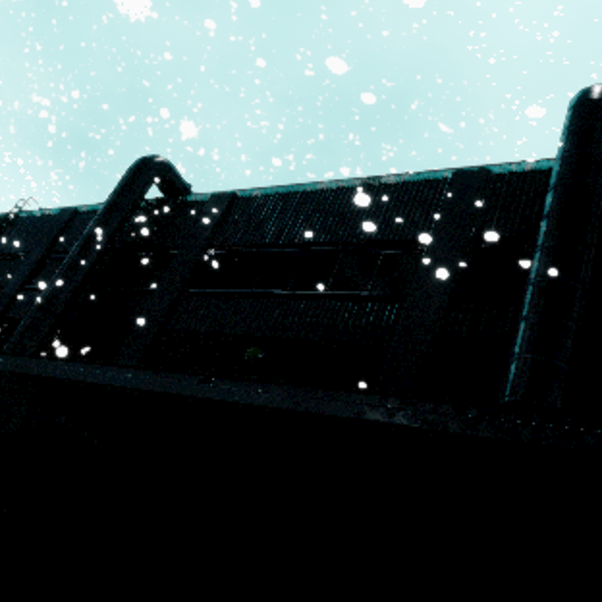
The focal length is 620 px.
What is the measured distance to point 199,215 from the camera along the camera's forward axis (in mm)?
20801

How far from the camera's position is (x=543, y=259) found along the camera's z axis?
466 inches

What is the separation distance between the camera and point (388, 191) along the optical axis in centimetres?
1773

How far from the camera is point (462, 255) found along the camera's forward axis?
14.9 meters

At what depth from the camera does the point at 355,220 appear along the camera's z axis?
57.3 ft

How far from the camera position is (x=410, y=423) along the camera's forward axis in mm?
3835

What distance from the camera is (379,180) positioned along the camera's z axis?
18.0m

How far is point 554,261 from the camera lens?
1164 cm
